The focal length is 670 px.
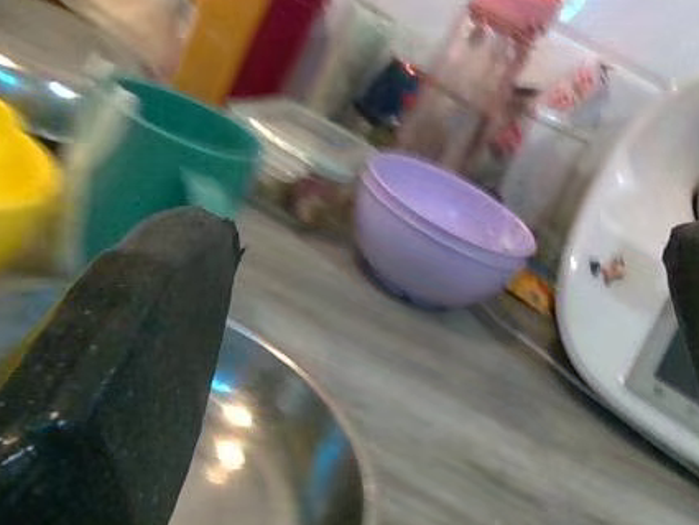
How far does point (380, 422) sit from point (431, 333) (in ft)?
0.439

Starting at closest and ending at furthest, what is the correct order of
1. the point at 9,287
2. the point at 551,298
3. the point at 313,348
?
the point at 9,287 → the point at 313,348 → the point at 551,298

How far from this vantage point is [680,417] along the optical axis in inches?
16.99

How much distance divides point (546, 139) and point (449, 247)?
254 mm

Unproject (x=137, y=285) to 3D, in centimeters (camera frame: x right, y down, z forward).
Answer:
(-2.2, 0.2, 7.2)

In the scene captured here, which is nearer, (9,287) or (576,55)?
(9,287)

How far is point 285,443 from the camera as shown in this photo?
24.6 cm

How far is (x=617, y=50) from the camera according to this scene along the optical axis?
0.663 metres

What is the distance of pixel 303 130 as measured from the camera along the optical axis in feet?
1.730

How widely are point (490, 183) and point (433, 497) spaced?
1.394 feet

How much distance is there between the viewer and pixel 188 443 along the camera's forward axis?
0.285ft

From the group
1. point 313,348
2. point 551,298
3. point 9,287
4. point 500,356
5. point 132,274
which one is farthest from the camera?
point 551,298

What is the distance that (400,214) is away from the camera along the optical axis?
0.447 m

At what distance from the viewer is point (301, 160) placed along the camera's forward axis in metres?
0.476

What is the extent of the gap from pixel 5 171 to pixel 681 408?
41.5 centimetres

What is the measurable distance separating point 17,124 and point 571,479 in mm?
322

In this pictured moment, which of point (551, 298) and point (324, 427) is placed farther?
point (551, 298)

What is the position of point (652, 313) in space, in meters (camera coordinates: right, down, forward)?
(0.213, 0.036, 0.460)

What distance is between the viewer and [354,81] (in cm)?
71.0

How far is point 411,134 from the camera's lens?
1.908ft

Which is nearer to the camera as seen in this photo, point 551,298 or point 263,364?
point 263,364

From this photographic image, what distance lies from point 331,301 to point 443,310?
0.350 feet

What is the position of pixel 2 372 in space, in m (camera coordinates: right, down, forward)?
(-0.032, 0.010, 0.065)
